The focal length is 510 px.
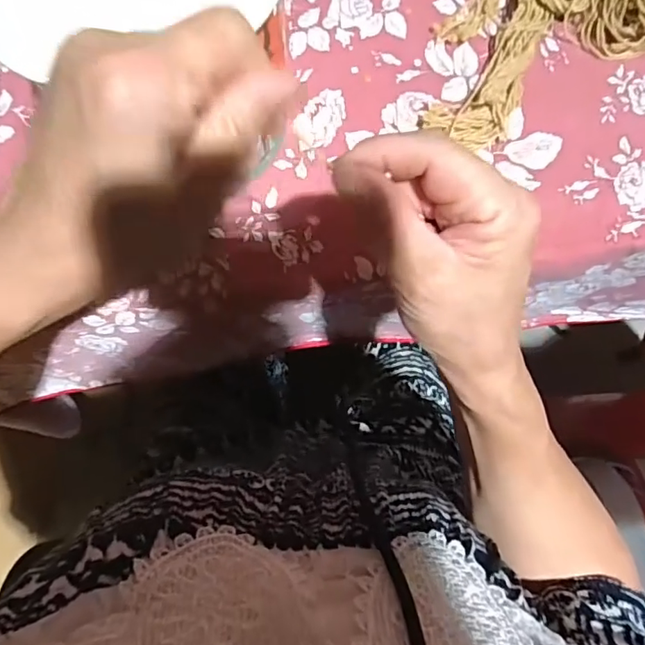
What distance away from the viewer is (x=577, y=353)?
1.124 m

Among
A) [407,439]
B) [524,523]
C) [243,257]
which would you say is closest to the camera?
[524,523]

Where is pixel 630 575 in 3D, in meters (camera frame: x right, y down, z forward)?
(0.188, 0.154, 0.310)

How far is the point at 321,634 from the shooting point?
183 mm

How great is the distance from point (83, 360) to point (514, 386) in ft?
1.153

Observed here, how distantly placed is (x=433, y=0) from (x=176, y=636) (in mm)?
455

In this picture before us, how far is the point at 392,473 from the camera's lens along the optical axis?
474 millimetres

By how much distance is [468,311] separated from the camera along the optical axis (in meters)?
0.209

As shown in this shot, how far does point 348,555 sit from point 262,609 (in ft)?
0.199

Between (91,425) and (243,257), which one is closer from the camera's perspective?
(243,257)

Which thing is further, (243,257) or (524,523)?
(243,257)

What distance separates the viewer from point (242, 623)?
184mm

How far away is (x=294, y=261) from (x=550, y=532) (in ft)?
0.745

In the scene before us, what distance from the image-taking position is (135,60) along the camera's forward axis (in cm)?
14.4

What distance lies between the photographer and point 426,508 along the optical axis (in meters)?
0.271

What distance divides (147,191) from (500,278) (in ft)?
0.443

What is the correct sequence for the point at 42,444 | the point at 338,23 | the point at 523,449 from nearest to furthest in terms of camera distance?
the point at 523,449 < the point at 338,23 < the point at 42,444

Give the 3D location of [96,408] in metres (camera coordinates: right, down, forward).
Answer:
(-0.332, 0.126, 0.768)

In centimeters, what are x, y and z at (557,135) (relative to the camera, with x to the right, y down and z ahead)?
(17.2, -13.8, 36.9)

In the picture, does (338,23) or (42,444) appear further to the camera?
(42,444)

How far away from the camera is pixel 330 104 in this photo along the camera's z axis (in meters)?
0.385

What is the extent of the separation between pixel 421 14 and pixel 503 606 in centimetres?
41.0

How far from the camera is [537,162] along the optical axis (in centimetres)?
36.4
